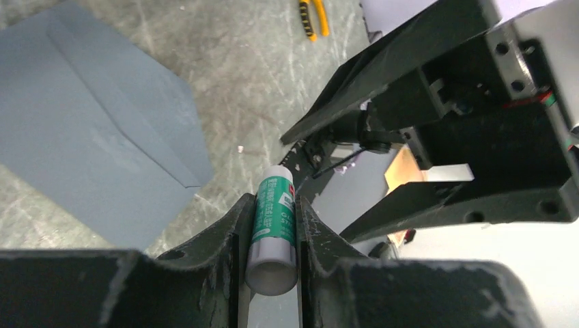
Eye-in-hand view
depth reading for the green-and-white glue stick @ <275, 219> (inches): 5
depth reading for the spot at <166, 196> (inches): 13
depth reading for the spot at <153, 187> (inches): 13
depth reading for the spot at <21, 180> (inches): 9
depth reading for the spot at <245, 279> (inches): 4
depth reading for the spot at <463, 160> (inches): 8
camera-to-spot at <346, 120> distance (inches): 21
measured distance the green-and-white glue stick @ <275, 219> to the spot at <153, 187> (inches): 10
